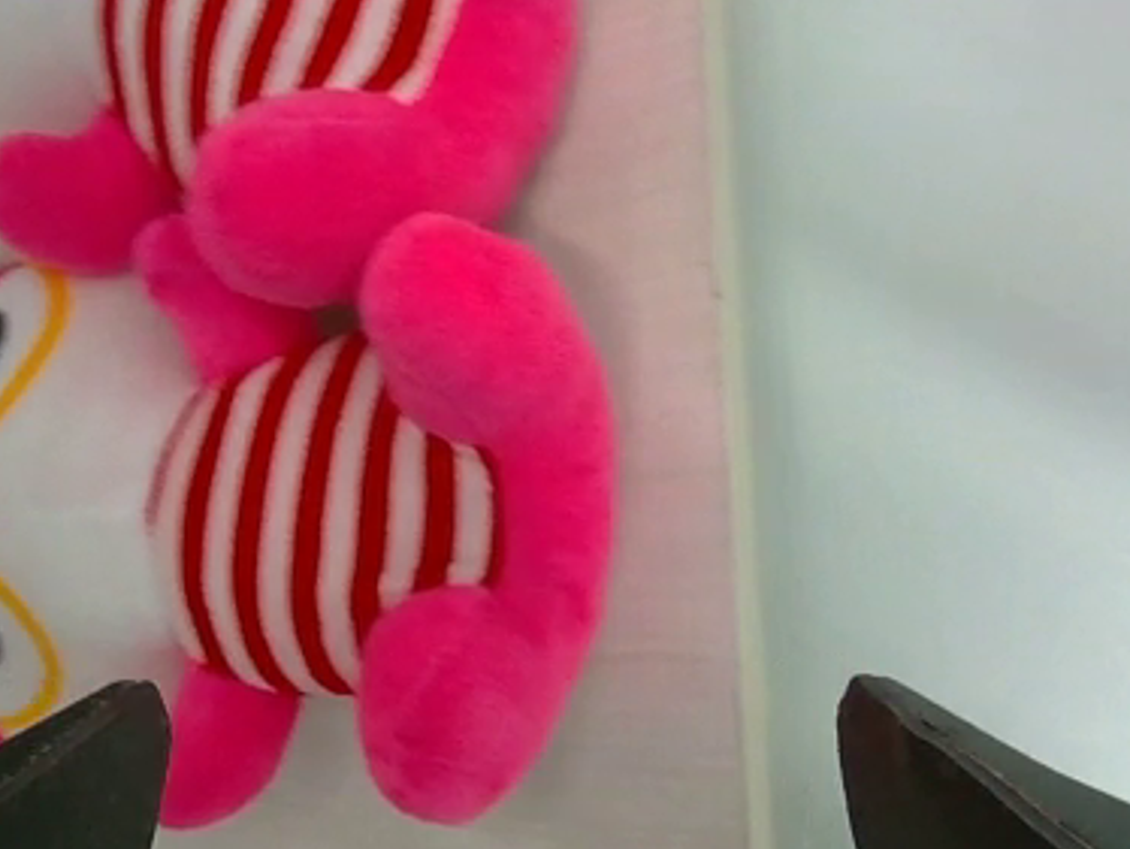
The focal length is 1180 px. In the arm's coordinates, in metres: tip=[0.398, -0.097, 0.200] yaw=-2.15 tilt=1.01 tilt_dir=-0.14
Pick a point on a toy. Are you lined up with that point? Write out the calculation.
Toy: pixel (309, 52)
Going straight down, the gripper lands at: (900, 636)
Error right in the picture: about -0.073 m
Error up in the picture: about 0.117 m
Picture right, in the arm's axes = (cos(yaw), sin(yaw)) = (cos(-2.15), sin(-2.15)) = (-0.547, -0.837)
Picture up, in the arm's axes = (-sin(yaw), cos(yaw)) = (0.837, -0.547)
Move = error right * picture right + error up * picture up = -0.073 * (-0.547, -0.837) + 0.117 * (0.837, -0.547) = (0.138, -0.003) m
Goal = tip + move = (0.398, -0.097) + (0.138, -0.003) = (0.536, -0.100) m
Length of the move = sqrt(0.138^2 + (-0.003)^2) = 0.138 m
Lined up (within 0.02 m)? 0.138 >= 0.02, so no
